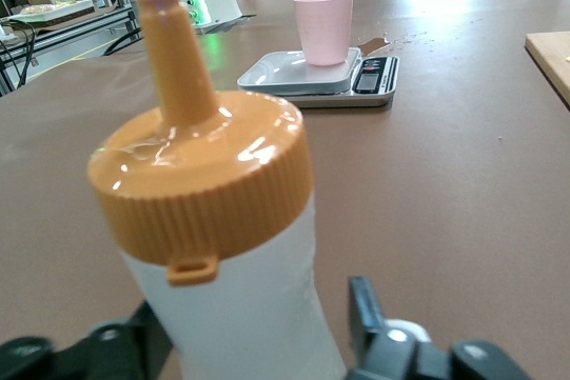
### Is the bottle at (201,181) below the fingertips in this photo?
no

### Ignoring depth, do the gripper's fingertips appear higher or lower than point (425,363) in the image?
higher

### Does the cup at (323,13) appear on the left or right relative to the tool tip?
right

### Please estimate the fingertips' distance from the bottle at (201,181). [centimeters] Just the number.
10.3

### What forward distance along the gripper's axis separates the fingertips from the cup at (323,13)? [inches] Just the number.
13.4

